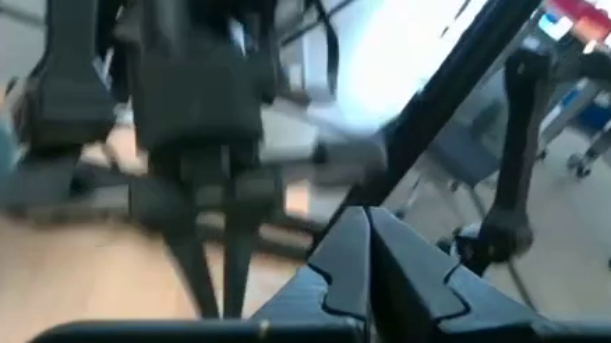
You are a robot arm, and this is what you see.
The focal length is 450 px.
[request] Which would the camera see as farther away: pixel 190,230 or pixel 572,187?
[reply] pixel 572,187
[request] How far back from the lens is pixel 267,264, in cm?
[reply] 61 centimeters
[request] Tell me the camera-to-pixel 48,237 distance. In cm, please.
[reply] 50 centimeters
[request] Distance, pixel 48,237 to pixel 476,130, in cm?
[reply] 232 centimeters
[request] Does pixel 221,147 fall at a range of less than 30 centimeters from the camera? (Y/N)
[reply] Y
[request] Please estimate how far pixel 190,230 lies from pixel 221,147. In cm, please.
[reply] 4 centimeters
